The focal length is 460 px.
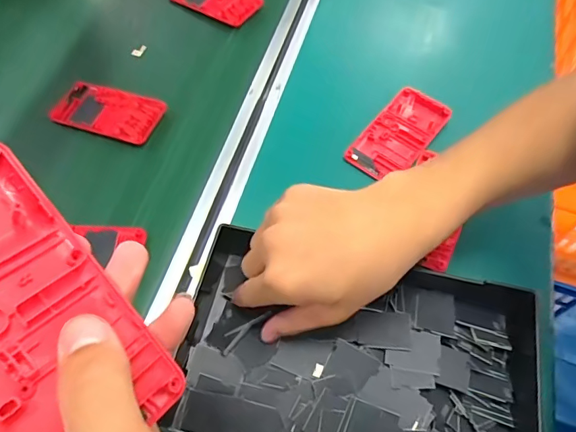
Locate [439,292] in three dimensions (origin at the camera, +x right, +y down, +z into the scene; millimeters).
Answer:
(126, 63, 384)

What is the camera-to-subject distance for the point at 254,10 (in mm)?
598

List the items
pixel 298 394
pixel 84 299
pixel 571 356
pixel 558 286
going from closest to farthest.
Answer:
1. pixel 84 299
2. pixel 298 394
3. pixel 571 356
4. pixel 558 286

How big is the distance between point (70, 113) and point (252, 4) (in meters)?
0.26

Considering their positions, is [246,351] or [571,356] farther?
[571,356]

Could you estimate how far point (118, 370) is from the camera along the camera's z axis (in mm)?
151

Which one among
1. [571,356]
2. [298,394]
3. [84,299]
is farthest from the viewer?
[571,356]

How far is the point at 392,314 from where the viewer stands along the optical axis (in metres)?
0.37

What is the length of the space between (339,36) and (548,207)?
3.021 ft

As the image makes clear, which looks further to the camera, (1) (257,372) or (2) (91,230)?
(2) (91,230)

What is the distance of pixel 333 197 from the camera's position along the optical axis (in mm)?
313

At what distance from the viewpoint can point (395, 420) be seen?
0.32 m

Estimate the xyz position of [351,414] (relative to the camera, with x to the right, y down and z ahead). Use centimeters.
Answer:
(4.4, 13.9, 32.3)

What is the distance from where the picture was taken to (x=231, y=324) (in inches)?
14.49

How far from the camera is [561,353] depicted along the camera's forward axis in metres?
0.42

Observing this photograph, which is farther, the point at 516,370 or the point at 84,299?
the point at 516,370

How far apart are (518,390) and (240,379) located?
0.693ft

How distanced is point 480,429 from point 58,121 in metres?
0.51

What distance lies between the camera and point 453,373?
1.121 ft

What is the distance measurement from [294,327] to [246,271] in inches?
2.17

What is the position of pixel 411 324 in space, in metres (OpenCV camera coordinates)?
(0.096, 0.084, 0.360)

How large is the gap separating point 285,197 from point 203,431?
0.580 ft

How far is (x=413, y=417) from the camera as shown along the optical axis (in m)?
0.33
